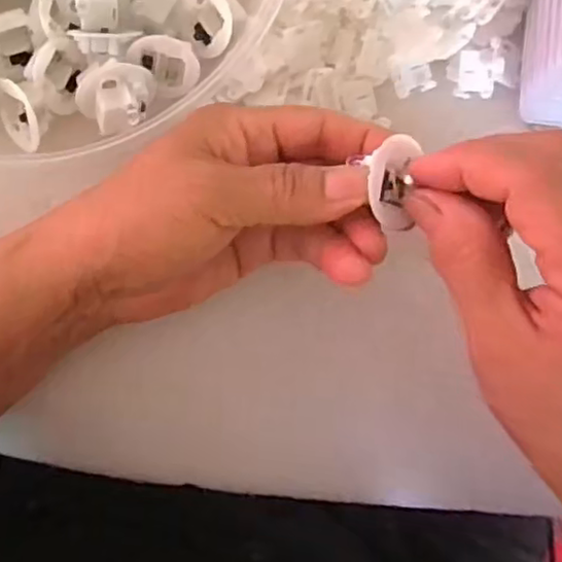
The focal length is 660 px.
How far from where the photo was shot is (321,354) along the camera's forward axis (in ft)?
0.971

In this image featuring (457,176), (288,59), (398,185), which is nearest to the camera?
(457,176)

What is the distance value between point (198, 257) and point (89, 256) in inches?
1.60

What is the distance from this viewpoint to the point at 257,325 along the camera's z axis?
11.69 inches

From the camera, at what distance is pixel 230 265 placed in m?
0.268

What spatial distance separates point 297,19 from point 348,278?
125 millimetres

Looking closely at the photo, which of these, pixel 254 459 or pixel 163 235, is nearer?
pixel 163 235

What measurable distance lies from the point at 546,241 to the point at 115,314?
146 mm

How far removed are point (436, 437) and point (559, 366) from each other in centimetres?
9.5

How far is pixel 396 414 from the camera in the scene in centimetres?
29.9

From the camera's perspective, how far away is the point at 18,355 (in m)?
0.243

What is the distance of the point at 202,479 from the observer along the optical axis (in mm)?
295

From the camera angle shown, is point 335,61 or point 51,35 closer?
point 51,35

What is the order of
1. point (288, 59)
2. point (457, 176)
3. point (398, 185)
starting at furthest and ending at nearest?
point (288, 59) > point (398, 185) > point (457, 176)

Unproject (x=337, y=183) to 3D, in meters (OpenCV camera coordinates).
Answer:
(0.019, -0.035, 0.239)

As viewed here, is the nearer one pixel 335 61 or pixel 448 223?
pixel 448 223

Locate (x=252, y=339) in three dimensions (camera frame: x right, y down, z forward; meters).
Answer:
(-0.014, 0.025, 0.297)

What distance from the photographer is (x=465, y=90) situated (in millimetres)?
311

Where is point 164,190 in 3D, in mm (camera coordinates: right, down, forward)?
(-41, -31, 227)

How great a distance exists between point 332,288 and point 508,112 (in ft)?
0.380

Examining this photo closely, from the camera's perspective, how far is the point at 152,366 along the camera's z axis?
11.48 inches

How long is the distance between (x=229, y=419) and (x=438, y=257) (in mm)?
118

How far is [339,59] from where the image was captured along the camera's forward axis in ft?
0.985
